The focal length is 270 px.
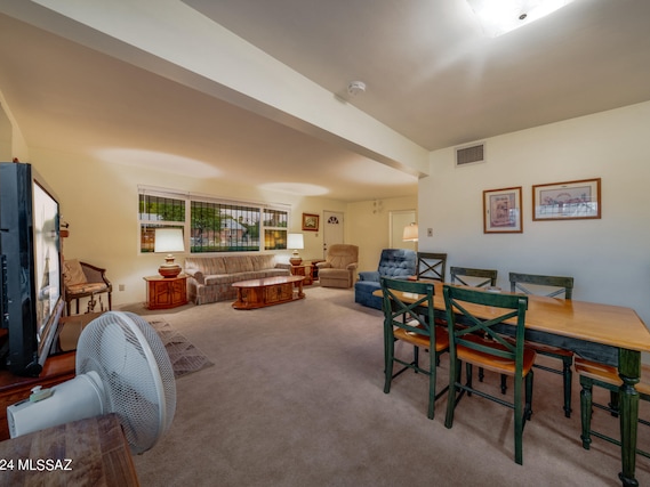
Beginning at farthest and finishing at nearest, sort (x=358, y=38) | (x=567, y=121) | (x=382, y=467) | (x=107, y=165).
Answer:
(x=107, y=165)
(x=567, y=121)
(x=358, y=38)
(x=382, y=467)

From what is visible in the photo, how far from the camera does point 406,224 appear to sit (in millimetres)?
7086

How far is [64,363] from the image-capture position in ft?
3.58

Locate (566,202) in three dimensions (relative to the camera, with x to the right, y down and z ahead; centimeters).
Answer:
(245, -42, 258)

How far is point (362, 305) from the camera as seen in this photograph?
4.56m

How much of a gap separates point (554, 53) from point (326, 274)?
5.18 metres

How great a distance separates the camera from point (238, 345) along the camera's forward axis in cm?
295

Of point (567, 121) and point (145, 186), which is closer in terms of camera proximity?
point (567, 121)

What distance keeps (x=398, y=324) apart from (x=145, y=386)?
1.56 meters

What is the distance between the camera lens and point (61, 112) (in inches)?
108

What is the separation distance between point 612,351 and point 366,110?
7.96 ft

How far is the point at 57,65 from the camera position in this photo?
199 centimetres

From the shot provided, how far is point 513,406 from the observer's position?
139 cm

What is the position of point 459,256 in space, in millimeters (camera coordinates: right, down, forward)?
(1725, 162, 3298)

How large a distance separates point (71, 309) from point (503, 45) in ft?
19.1

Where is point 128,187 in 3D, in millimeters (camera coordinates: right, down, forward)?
(-3223, -922, 4596)

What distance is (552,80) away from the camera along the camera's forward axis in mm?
1954

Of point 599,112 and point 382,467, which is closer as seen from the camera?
point 382,467

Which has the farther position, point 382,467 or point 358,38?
point 358,38

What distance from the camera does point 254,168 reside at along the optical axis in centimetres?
452

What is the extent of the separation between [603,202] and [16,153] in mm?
5953

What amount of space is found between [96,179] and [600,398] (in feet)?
21.1

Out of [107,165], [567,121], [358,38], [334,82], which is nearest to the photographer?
[358,38]
